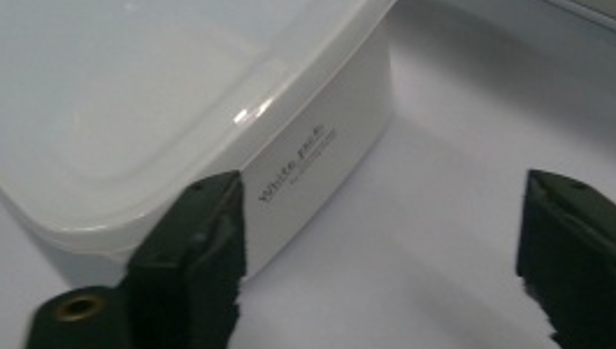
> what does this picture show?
a white plastic container with a lid sits on a pale surface, with the dark fingers of a gripper in the foreground.
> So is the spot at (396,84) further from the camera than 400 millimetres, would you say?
No
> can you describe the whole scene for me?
a pair of dark gripper fingers reaches in from the bottom of the view, over a plain, pale surface. a white plastic tub with a translucent-looking lid takes up the upper left, and soft shadows fall across the surface. part of another light-colored object just shows in the top right corner.
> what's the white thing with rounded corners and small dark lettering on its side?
it's a lidded plastic container.
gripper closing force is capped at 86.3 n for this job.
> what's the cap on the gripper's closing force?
86.3 n
